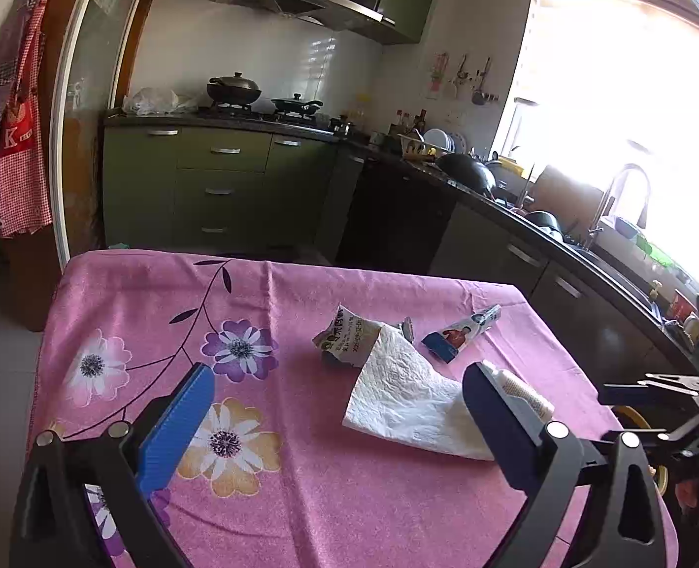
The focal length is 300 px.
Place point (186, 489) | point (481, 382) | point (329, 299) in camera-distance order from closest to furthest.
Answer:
point (481, 382), point (186, 489), point (329, 299)

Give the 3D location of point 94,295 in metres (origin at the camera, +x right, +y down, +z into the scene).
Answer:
(-0.236, 0.011, 0.207)

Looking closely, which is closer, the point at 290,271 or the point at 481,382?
the point at 481,382

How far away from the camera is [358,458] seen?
17.7 centimetres

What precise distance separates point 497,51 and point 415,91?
0.641 metres

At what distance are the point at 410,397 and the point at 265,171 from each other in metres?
1.489

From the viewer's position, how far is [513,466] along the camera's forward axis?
0.221 feet

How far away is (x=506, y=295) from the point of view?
430 mm

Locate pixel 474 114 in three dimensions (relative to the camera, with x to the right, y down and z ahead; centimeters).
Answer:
(71.2, -94.9, 140.6)

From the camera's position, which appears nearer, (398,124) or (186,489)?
(186,489)

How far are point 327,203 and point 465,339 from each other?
1509mm

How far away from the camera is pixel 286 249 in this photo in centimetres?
179.3

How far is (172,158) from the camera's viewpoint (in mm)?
1169

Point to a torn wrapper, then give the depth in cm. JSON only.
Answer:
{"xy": [348, 336], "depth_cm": 23.7}

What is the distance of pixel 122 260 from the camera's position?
23.6 centimetres

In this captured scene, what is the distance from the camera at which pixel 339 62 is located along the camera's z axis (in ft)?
5.643

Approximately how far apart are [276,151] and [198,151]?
403mm

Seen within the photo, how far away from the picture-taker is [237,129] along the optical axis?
126.6 centimetres
